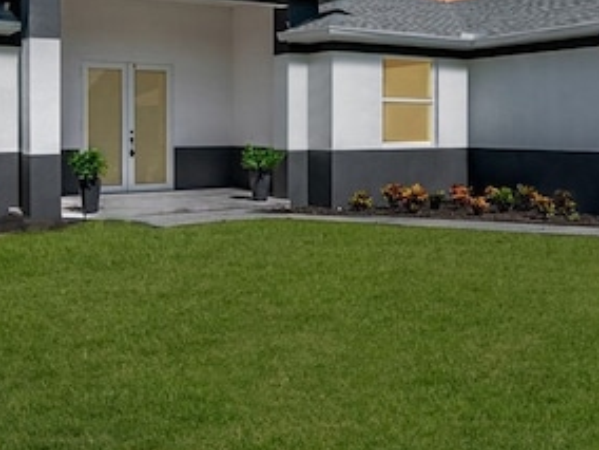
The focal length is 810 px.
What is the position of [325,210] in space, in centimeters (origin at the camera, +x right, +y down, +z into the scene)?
(43, -28, 1416)

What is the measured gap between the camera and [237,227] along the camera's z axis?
38.5ft

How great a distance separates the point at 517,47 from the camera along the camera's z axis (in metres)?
15.3

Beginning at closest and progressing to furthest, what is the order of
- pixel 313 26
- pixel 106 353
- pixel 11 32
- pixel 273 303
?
pixel 106 353 → pixel 273 303 → pixel 11 32 → pixel 313 26

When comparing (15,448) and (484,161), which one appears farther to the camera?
(484,161)

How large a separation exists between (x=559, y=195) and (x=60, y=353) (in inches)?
401

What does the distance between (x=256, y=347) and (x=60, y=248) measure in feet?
14.2

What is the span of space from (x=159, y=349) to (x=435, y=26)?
1116 cm

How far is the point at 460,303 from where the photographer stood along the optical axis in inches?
315

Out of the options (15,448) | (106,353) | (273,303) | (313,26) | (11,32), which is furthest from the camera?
(313,26)

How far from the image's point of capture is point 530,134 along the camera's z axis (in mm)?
15340

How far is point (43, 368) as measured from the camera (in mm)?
6058

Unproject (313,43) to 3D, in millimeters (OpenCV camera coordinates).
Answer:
(241, -3301, 14513)

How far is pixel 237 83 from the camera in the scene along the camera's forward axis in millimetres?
16448

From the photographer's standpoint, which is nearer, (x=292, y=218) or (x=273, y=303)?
(x=273, y=303)

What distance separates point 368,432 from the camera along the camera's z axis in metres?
5.16

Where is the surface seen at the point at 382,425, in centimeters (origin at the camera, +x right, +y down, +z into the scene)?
(50, 123, 526)

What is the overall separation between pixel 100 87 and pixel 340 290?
27.8 feet

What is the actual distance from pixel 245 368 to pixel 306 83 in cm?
933

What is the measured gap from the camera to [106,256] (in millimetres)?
9647

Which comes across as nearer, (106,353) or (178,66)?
(106,353)

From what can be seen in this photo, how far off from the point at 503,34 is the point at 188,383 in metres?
11.3

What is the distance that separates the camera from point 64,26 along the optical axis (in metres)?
14.3
